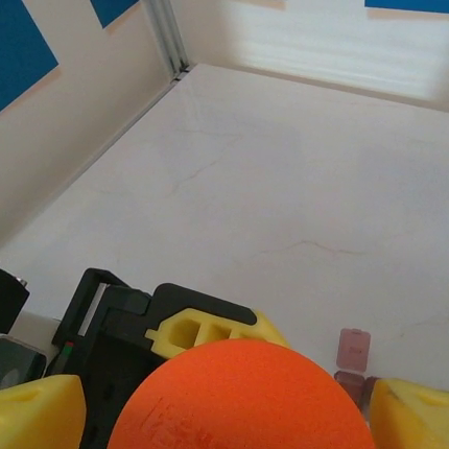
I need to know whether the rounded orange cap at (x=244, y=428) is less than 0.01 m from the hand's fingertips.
no
